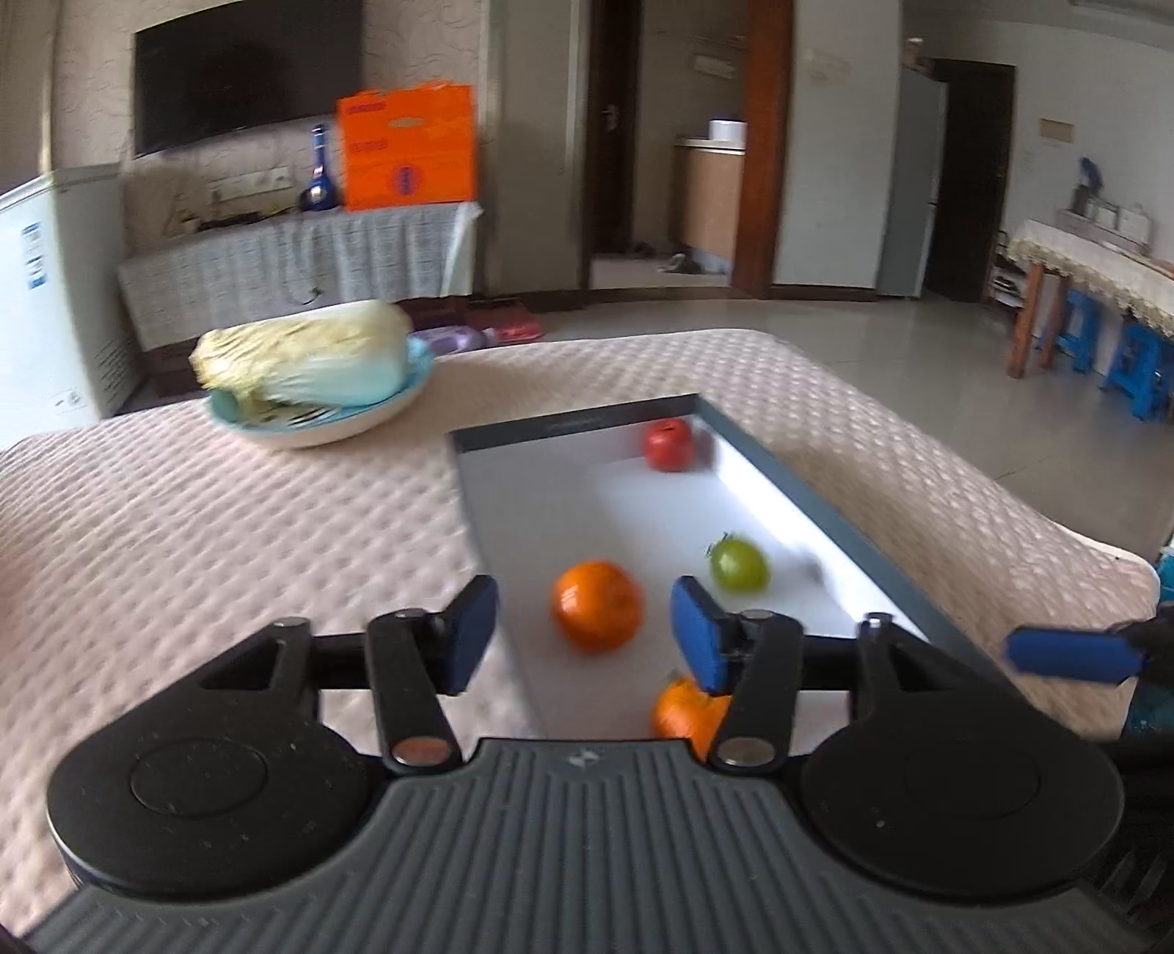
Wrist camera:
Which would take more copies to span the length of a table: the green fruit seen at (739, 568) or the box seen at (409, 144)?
the green fruit
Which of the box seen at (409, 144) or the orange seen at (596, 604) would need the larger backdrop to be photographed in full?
the box
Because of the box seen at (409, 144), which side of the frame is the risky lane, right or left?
left
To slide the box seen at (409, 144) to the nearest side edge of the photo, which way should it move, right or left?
left
